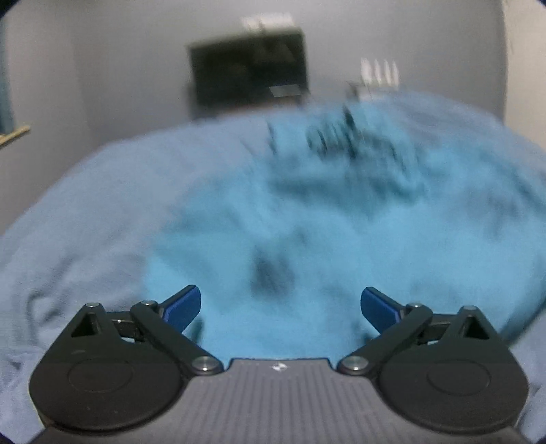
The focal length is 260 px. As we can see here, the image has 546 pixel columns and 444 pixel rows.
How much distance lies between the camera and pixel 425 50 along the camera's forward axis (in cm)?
146.7

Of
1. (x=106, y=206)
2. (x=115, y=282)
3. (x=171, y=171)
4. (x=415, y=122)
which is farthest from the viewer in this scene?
(x=415, y=122)

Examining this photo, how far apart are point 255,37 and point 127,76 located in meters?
1.156

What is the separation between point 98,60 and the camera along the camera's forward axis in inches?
57.39

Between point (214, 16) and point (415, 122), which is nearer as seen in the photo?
point (415, 122)

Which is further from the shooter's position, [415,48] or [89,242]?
[415,48]

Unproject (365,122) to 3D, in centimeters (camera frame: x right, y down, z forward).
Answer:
(19.4, -23.2, 49.3)

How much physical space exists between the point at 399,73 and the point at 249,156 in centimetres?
190.1

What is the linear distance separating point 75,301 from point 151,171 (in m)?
0.373

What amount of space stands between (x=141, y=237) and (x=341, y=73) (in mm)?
1944

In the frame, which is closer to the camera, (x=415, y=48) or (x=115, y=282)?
(x=115, y=282)

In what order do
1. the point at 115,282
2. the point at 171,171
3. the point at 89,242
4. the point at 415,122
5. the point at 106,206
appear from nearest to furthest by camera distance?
1. the point at 115,282
2. the point at 89,242
3. the point at 106,206
4. the point at 171,171
5. the point at 415,122

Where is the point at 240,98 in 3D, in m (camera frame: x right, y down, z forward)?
(-0.257, -0.942, 1.647)

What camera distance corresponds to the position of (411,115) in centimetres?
72.0

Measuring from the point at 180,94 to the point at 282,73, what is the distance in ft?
2.787

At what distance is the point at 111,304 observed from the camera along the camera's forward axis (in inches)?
8.80

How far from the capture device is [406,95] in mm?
866

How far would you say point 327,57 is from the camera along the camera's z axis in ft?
5.220

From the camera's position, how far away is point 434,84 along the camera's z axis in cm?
163.0

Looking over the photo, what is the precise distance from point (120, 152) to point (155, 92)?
140.6cm

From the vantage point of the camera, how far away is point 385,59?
1.563m

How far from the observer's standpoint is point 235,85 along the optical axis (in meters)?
1.583

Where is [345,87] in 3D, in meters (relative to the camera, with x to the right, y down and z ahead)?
(0.542, -1.116, 1.720)
